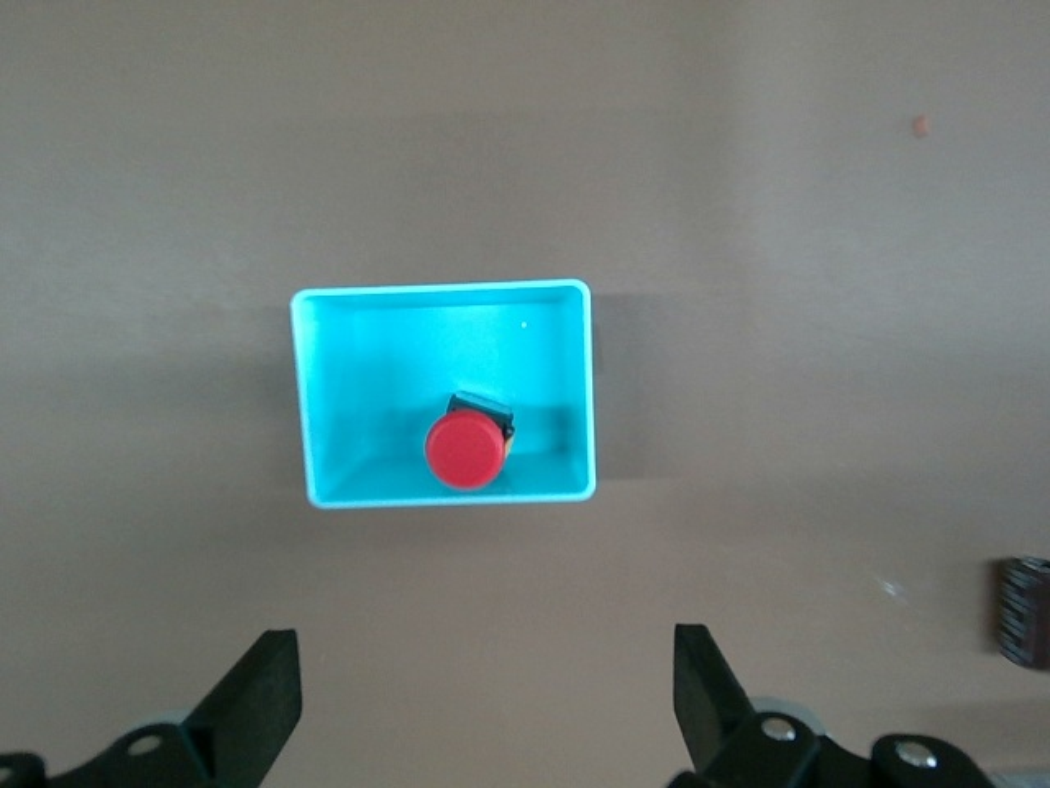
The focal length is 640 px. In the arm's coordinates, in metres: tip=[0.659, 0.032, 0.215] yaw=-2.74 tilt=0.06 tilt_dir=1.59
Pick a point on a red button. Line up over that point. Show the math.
Red button: pixel (465, 442)
Where the gripper would land: (519, 465)
Gap right in the picture ≈ -0.023 m
Gap up in the picture ≈ 0.024 m
Picture right, in the arm's axes = (cos(yaw), sin(yaw)) = (cos(-2.74), sin(-2.74)) = (-0.920, -0.391)
Picture up, in the arm's axes = (-sin(yaw), cos(yaw)) = (0.391, -0.920)
Move = gap right × picture right + gap up × picture up = -0.023 × (-0.920, -0.391) + 0.024 × (0.391, -0.920) = (0.031, -0.013) m
Goal = tip + move = (0.659, 0.032) + (0.031, -0.013) = (0.690, 0.019) m
Distance to move = √(0.031² + (-0.013)²) = 0.034 m
Already lined up (within 0.02 m)? 0.034 ≥ 0.02, so no
